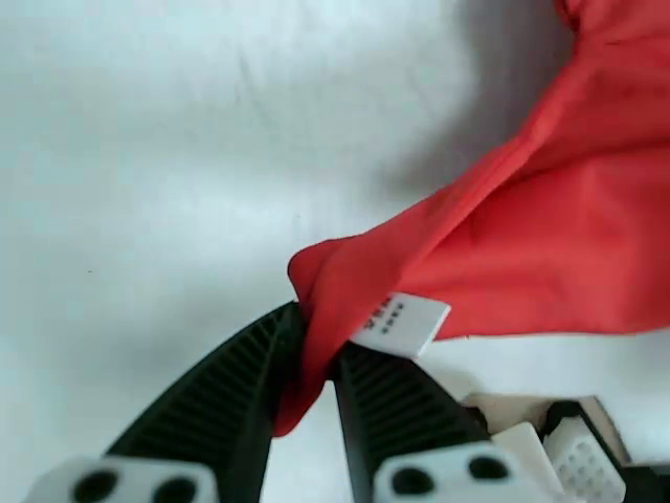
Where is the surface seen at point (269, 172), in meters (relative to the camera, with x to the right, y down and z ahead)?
(-0.030, -0.037, 0.219)

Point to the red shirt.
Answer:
(544, 253)

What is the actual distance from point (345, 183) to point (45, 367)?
0.642ft

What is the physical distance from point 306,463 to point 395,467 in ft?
0.75

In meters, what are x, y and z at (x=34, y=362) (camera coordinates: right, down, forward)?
(-0.166, 0.061, 0.262)

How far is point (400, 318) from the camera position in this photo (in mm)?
117

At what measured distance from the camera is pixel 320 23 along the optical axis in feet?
0.65

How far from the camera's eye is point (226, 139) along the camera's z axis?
0.21m

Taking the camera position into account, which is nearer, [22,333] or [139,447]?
[139,447]

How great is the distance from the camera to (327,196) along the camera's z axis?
0.731 feet

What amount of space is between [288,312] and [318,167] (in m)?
0.10

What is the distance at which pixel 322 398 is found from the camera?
265mm

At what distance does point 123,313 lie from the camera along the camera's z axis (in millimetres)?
249

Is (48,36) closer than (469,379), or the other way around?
(48,36)

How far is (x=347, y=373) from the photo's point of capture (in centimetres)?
10.6

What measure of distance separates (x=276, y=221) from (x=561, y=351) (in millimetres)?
162

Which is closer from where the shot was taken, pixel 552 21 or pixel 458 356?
pixel 552 21

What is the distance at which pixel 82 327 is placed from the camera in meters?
0.25
